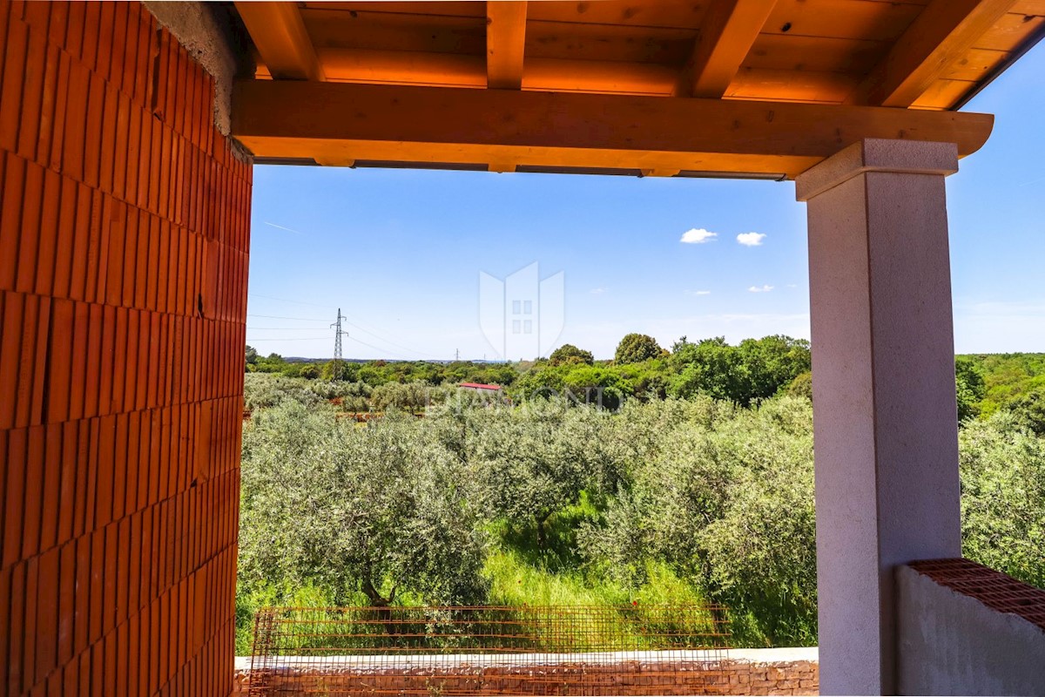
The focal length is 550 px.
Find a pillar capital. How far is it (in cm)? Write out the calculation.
Pixel: (878, 161)
Endpoints: (794, 179), (957, 148)
Apparent span = √((957 − 794)² + (179 − 148)²) = 166 px
Real span ≈ 49.7 cm
Depth = focal length × real span ÷ apparent span = 550 × 49.7 ÷ 166 = 164.7 cm
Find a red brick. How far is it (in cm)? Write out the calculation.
Pixel: (32, 91)
Endpoints: (26, 158), (35, 3)
Apparent span = √((35 − 26)² + (158 − 3)²) = 155 px
Real span ≈ 27.7 cm
Depth = focal length × real span ÷ apparent span = 550 × 27.7 ÷ 155 = 98.3 cm
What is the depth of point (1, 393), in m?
0.931
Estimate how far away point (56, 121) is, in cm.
102.4
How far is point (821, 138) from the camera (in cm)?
172.6
